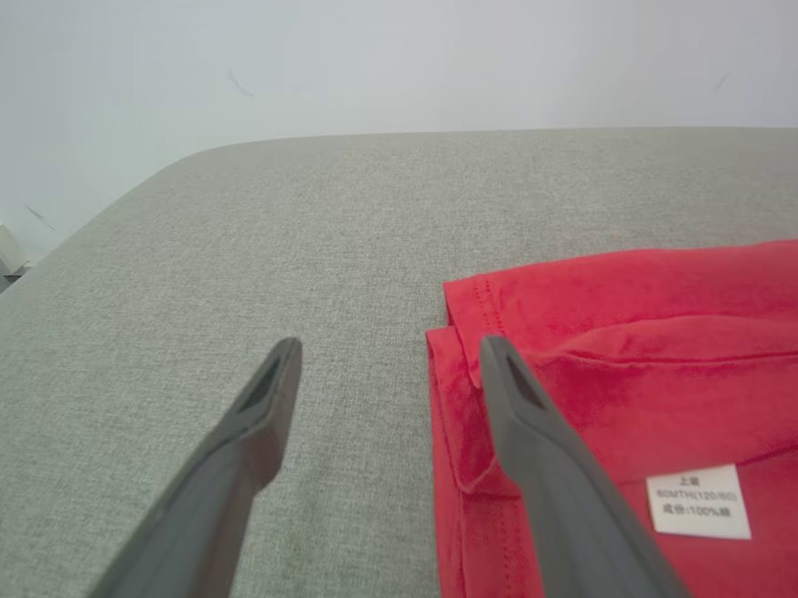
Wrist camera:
In a top-bottom mirrored copy of this photo, which side shows the white tag at (696, 498), right or left? Return JSON.
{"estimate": "right"}
Could the gripper sweep through the whole left half of the photo and hit the red cloth at (770, 357)? Return JSON.
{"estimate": "no"}
